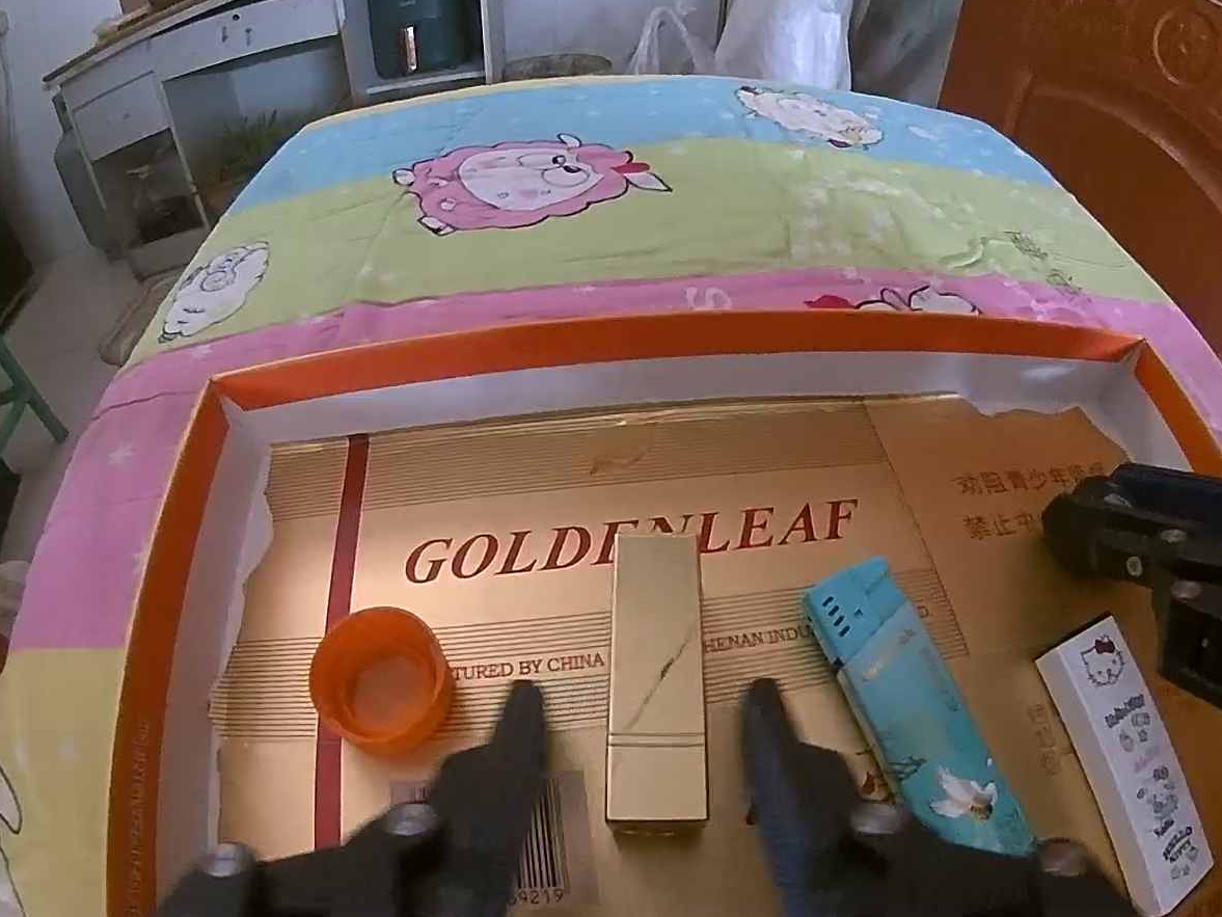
[request] What's the grasp width for the gold rectangular box seen at <656, 680>? (in millimeters)
[reply] 17
[request] What distance is the shallow orange-rimmed tray from the camera at? (in millimeters)
[reply] 117
[request] I'd like to know the distance between the blue lighter seen at <916, 701> and the white cartoon-cat box seen at <1129, 763>. (in millimeters)
[reply] 61
